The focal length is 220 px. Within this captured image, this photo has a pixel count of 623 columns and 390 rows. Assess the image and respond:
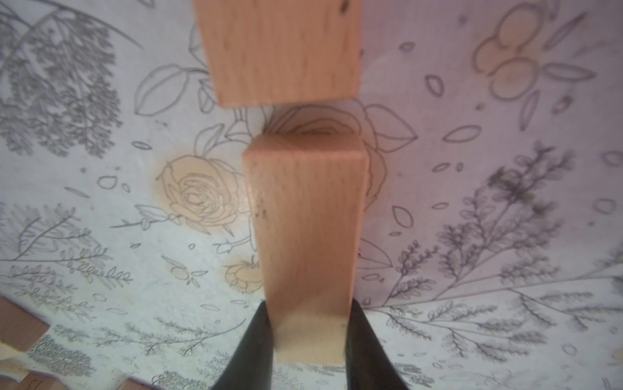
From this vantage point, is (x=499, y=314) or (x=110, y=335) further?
(x=110, y=335)

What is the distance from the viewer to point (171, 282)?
0.102m

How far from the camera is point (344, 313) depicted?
3.05 inches

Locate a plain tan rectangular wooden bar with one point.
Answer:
[305, 219]

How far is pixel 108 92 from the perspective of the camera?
0.062 m

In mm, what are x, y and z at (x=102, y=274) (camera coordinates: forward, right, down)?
(103, -98, 37)

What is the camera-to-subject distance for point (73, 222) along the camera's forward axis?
89 mm

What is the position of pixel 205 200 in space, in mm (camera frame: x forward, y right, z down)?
(78, -36, 3)

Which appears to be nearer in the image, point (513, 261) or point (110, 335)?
point (513, 261)

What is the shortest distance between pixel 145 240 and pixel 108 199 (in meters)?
0.020

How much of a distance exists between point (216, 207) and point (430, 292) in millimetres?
90

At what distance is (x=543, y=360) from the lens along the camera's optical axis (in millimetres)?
105

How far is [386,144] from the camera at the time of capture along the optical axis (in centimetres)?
6.2

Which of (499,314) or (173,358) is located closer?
(499,314)

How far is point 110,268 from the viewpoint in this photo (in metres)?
0.101

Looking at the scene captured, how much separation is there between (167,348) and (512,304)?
0.181m

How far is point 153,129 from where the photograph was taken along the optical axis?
6.7cm

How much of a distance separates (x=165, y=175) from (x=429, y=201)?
8.7 cm
